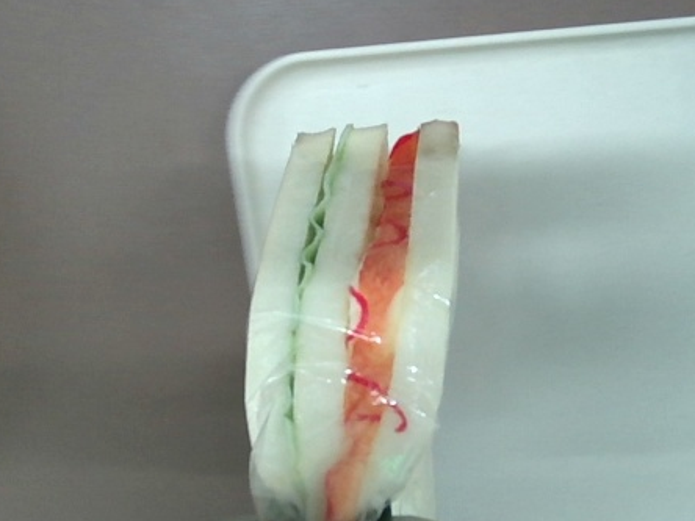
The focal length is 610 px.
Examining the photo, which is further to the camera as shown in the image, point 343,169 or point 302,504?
point 343,169

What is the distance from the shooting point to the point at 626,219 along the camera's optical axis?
0.843 ft

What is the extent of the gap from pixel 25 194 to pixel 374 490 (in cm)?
22.5

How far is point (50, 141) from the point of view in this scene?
0.876 ft

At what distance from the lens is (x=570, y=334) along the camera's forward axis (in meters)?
0.27

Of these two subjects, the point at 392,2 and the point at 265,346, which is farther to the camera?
the point at 392,2

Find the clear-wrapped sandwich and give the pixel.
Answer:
[354,349]

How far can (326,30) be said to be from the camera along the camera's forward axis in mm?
246

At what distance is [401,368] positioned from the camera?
0.411 feet

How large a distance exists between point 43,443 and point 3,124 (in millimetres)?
156

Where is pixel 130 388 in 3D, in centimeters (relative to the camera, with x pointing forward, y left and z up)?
(29.8, 10.5, -6.3)

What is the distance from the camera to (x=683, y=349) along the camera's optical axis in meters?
0.27

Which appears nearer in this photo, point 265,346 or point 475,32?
point 265,346

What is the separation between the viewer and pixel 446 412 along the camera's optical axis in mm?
289

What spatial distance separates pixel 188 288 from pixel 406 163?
0.15m

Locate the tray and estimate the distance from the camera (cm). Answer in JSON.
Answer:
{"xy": [662, 302], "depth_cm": 26.6}

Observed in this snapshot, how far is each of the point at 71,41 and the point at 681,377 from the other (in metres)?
0.31

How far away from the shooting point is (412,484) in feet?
0.41

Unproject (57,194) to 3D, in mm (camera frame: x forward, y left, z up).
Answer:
(273, 126, 28)
